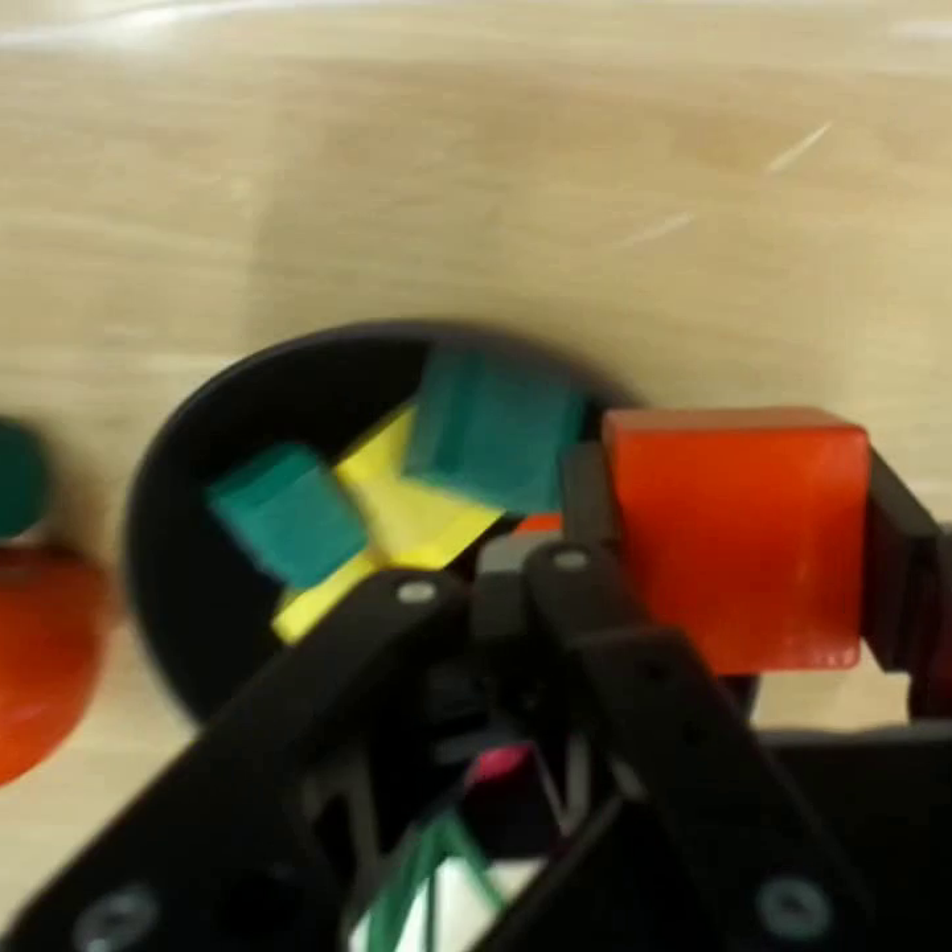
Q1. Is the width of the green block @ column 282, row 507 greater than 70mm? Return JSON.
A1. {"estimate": false}

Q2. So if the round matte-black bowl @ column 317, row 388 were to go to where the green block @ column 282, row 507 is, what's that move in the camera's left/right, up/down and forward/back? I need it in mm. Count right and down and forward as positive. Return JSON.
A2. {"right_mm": -4, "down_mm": 32, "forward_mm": -17}

